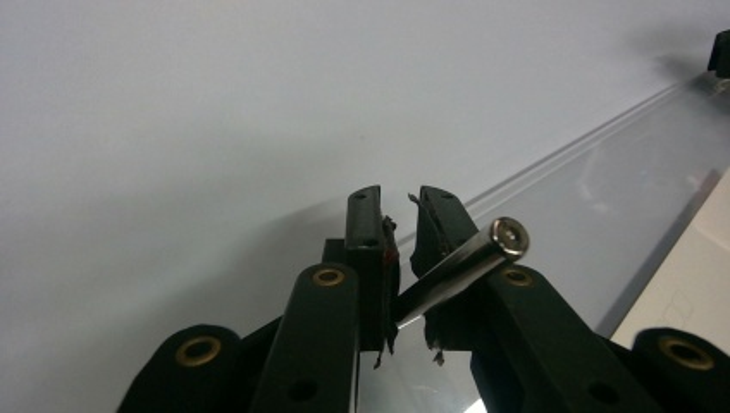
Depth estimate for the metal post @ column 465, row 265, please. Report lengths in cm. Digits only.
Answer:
6.4
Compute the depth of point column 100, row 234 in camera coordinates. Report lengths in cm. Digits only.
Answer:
10.2
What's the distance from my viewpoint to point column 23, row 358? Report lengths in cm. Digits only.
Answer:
8.6
